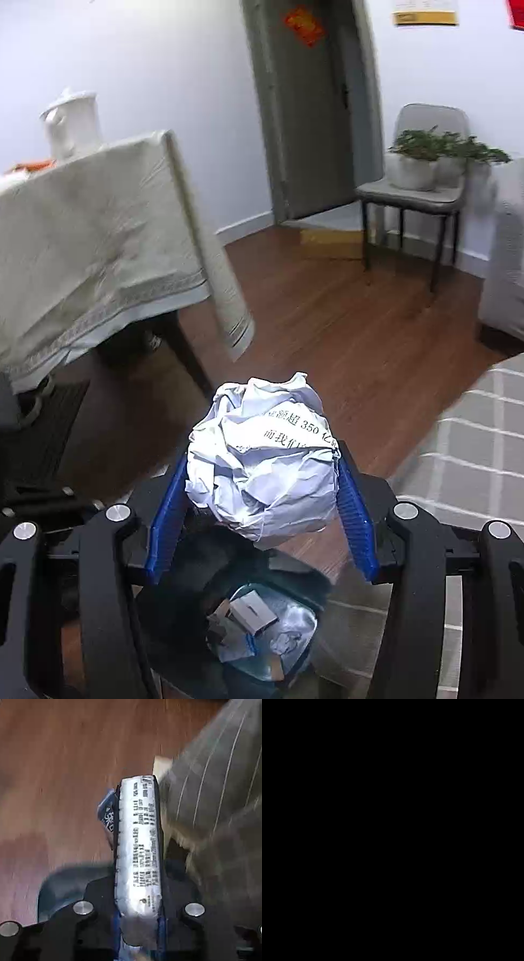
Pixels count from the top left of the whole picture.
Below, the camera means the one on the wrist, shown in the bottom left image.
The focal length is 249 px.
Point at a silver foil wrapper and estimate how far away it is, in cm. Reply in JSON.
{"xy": [138, 849], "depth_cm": 9.6}
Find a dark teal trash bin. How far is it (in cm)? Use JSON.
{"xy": [59, 885], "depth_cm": 30.5}
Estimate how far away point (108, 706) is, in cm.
95.8
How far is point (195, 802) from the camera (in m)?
0.331
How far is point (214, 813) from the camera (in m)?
0.314
